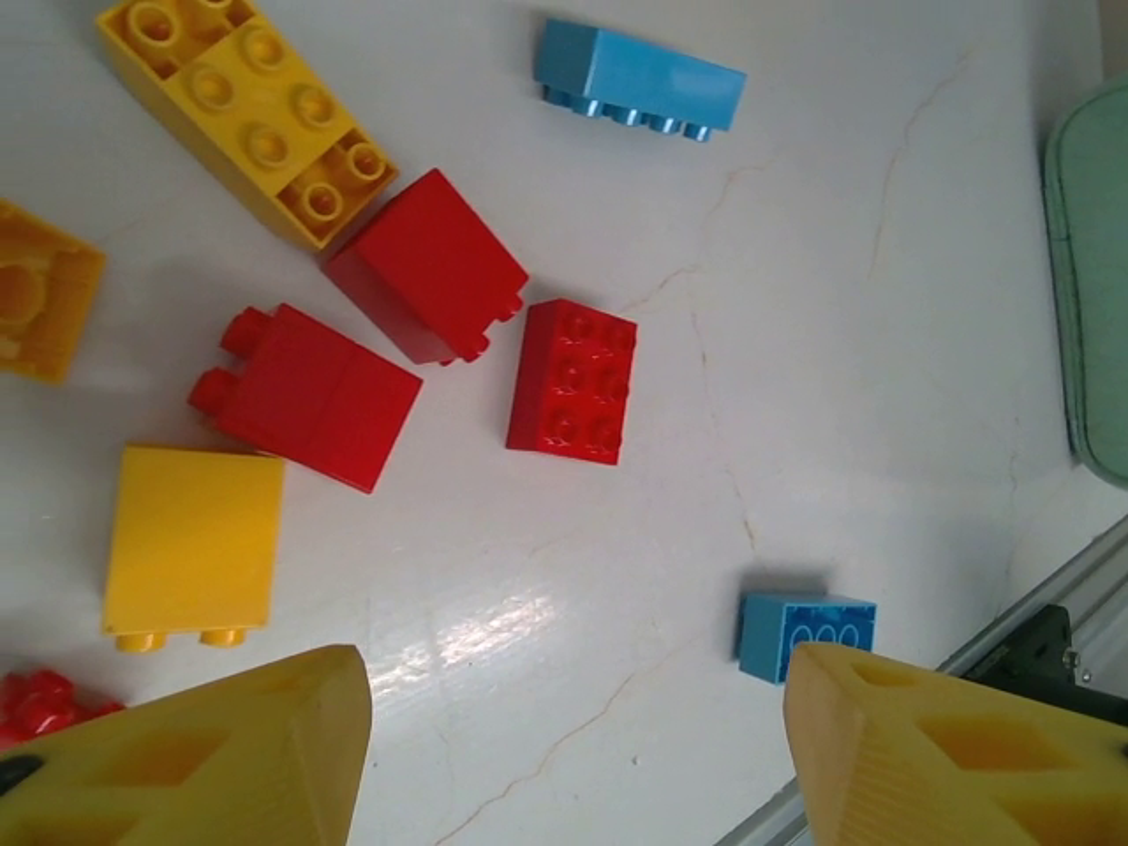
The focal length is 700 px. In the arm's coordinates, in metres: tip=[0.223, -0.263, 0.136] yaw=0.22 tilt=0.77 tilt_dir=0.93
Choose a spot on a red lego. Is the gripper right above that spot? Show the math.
Red lego: pixel (314, 400)
Going straight down, the gripper lands at: (320, 560)
Error right in the picture ≈ -0.010 m
Error up in the picture ≈ 0.042 m
Picture right, in the arm's axes = (cos(yaw), sin(yaw)) = (cos(0.22), sin(0.22)) = (0.976, 0.218)
Picture up, in the arm's axes = (-sin(yaw), cos(yaw)) = (-0.218, 0.976)
Move = error right × picture right + error up × picture up = -0.010 × (0.976, 0.218) + 0.042 × (-0.218, 0.976) = (-0.019, 0.039) m
Goal = tip + move = (0.223, -0.263) + (-0.019, 0.039) = (0.204, -0.224) m
Distance to move = √((-0.019)² + 0.039²) = 0.043 m
Lined up (within 0.02 m)? 0.043 ≥ 0.02, so no
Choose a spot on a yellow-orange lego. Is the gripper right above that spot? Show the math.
Yellow-orange lego: pixel (48, 272)
Going straight down, the gripper lands at: (320, 560)
Error right in the picture ≈ -0.060 m
Error up in the picture ≈ 0.070 m
Picture right, in the arm's axes = (cos(yaw), sin(yaw)) = (cos(0.22), sin(0.22)) = (0.976, 0.218)
Picture up, in the arm's axes = (-sin(yaw), cos(yaw)) = (-0.218, 0.976)
Move = error right × picture right + error up × picture up = -0.060 × (0.976, 0.218) + 0.070 × (-0.218, 0.976) = (-0.074, 0.055) m
Goal = tip + move = (0.223, -0.263) + (-0.074, 0.055) = (0.149, -0.208) m
Distance to move = √((-0.074)² + 0.055²) = 0.092 m
Lined up (within 0.02 m)? 0.092 ≥ 0.02, so no
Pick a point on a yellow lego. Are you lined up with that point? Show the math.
Yellow lego: pixel (208, 66)
Going straight down, the gripper lands at: (320, 560)
Error right in the picture ≈ -0.031 m
Error up in the picture ≈ 0.119 m
Picture right, in the arm's axes = (cos(yaw), sin(yaw)) = (cos(0.22), sin(0.22)) = (0.976, 0.218)
Picture up, in the arm's axes = (-sin(yaw), cos(yaw)) = (-0.218, 0.976)
Move = error right × picture right + error up × picture up = -0.031 × (0.976, 0.218) + 0.119 × (-0.218, 0.976) = (-0.056, 0.109) m
Goal = tip + move = (0.223, -0.263) + (-0.056, 0.109) = (0.167, -0.154) m
Distance to move = √((-0.056)² + 0.109²) = 0.123 m
Lined up (within 0.02 m)? 0.123 ≥ 0.02, so no
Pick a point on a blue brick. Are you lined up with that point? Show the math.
Blue brick: pixel (596, 71)
Going straight down, the gripper lands at: (320, 560)
Error right in the picture ≈ 0.070 m
Error up in the picture ≈ 0.141 m
Picture right, in the arm's axes = (cos(yaw), sin(yaw)) = (cos(0.22), sin(0.22)) = (0.976, 0.218)
Picture up, in the arm's axes = (-sin(yaw), cos(yaw)) = (-0.218, 0.976)
Move = error right × picture right + error up × picture up = 0.070 × (0.976, 0.218) + 0.141 × (-0.218, 0.976) = (0.038, 0.153) m
Goal = tip + move = (0.223, -0.263) + (0.038, 0.153) = (0.261, -0.110) m
Distance to move = √(0.038² + 0.153²) = 0.158 m
Lined up (within 0.02 m)? 0.158 ≥ 0.02, so no
